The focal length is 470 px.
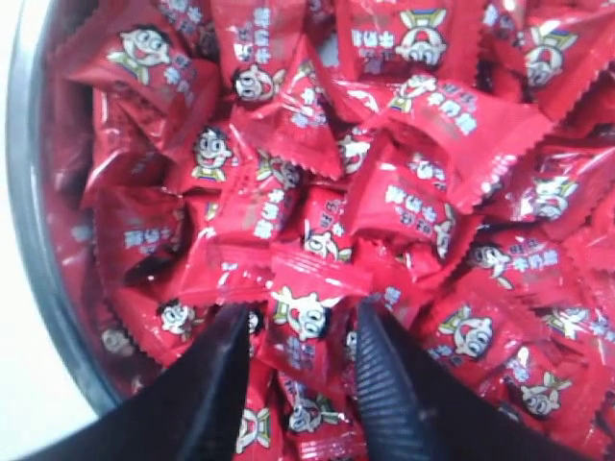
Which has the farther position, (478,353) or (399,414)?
(478,353)

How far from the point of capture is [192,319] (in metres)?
0.145

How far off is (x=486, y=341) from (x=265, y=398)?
6.6cm

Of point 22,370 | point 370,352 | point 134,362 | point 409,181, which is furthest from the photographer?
point 22,370

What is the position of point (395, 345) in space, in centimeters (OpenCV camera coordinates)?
(1.8, 2.7, 9.3)

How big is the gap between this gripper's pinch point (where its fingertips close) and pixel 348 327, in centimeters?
1.7

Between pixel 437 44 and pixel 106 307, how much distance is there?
0.117m

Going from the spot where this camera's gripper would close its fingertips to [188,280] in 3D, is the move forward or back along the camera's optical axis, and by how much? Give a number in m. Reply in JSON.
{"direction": "forward", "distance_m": 0.021}

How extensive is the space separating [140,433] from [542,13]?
0.385 feet

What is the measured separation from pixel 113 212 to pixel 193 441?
0.273 feet

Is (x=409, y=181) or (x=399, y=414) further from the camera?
(x=409, y=181)

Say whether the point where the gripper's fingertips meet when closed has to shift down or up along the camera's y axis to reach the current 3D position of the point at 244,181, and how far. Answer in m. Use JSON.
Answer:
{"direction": "up", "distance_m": 0.040}

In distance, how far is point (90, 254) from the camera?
0.139 metres

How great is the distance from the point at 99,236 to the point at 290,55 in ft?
0.238

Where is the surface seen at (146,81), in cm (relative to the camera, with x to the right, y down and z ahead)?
(-4.0, -3.2, 11.9)

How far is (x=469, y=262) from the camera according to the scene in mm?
141

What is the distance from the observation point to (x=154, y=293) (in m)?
0.146

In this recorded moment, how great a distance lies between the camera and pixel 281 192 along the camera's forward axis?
0.129 meters

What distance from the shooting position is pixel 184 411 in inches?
2.76

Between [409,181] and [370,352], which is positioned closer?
[370,352]

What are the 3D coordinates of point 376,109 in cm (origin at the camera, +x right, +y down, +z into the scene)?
(2.0, -2.9, 13.7)

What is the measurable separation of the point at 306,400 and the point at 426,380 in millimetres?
69

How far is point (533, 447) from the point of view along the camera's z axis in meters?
0.062

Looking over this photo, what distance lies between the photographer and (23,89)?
0.119 metres

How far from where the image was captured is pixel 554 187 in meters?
0.126

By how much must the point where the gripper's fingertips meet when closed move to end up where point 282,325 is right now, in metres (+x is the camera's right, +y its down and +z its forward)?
(-0.006, -0.002, 0.005)

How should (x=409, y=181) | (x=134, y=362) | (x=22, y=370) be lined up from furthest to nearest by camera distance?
(x=22, y=370)
(x=134, y=362)
(x=409, y=181)
